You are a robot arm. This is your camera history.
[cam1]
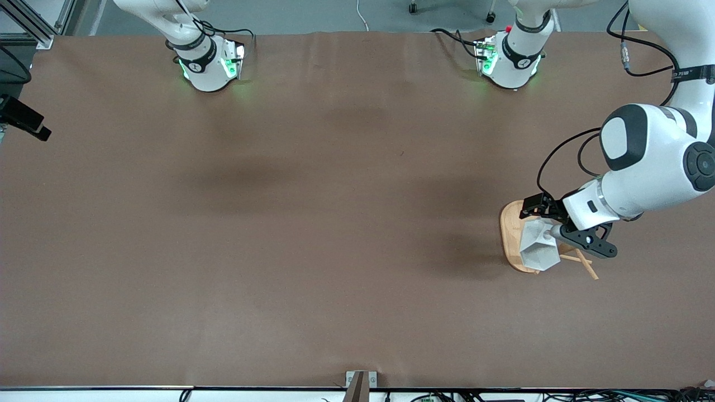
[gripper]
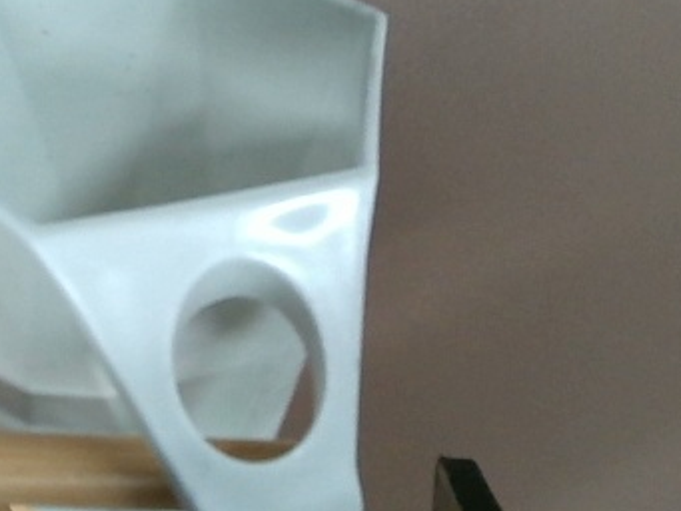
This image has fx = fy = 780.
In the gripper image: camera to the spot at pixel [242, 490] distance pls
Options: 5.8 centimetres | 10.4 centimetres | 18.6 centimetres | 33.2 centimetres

10.4 centimetres

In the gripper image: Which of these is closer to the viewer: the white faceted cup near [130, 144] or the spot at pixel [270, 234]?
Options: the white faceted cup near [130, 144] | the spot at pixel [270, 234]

the spot at pixel [270, 234]

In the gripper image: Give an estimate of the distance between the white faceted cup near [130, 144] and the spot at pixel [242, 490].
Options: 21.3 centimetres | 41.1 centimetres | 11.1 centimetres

11.1 centimetres

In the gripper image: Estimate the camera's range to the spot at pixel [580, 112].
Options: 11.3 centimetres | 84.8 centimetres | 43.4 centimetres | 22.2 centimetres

43.4 centimetres

